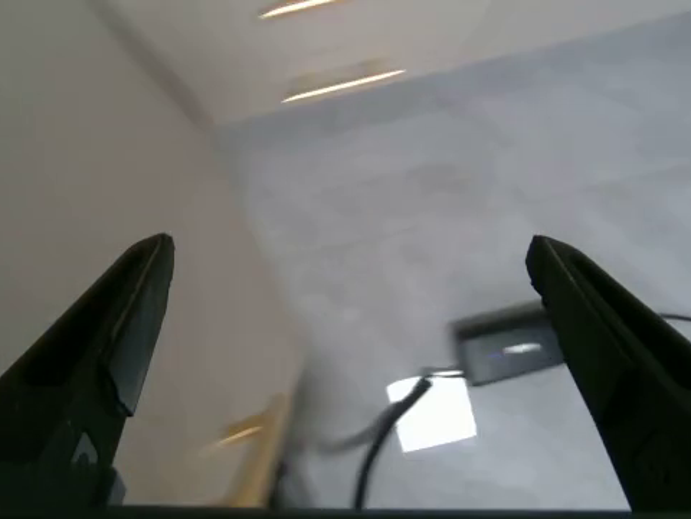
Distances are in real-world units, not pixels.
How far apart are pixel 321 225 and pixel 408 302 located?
21.3 cm

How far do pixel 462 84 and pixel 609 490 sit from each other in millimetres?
805

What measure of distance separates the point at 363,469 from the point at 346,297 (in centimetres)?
31.9

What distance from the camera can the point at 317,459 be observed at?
33.92 inches

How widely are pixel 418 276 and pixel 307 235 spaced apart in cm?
21.8

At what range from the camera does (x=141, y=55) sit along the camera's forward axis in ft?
1.601

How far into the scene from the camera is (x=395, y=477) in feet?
2.885

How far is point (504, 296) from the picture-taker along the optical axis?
0.901 m

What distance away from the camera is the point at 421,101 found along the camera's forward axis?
2.858ft

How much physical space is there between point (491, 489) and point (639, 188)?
0.633m

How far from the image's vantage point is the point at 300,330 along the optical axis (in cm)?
86.0

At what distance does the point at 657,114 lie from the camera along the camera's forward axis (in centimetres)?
91.7

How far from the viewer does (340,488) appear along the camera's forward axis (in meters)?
0.871

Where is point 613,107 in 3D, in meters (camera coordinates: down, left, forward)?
(-0.286, -0.503, 0.908)

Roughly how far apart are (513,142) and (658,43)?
335 mm

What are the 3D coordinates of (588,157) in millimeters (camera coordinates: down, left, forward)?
(-191, -456, 909)

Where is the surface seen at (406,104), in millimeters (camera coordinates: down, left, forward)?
(-283, -111, 868)

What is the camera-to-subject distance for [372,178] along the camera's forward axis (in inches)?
34.16
